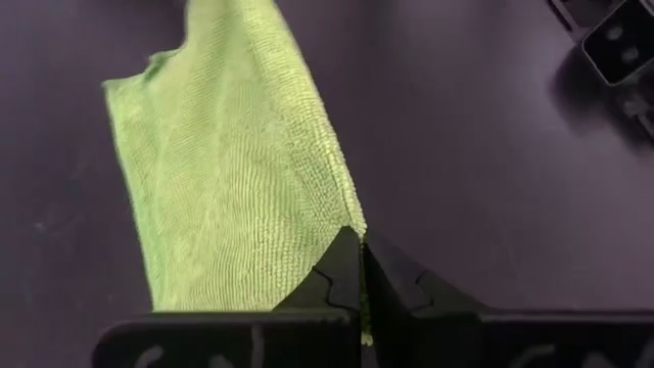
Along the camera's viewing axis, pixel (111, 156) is 0.218 metres out.
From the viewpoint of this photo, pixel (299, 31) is 0.255 metres away.
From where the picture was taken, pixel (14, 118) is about 0.226 metres away.
